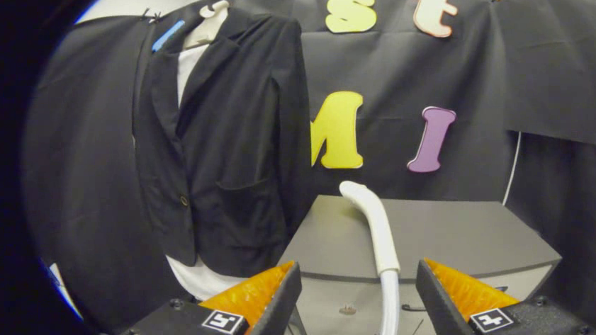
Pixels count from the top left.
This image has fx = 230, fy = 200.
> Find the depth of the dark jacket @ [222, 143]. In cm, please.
about 41.1 centimetres
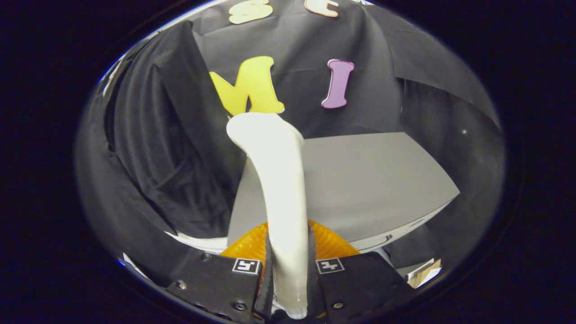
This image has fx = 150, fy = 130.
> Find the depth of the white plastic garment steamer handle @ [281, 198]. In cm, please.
about 11.6 centimetres
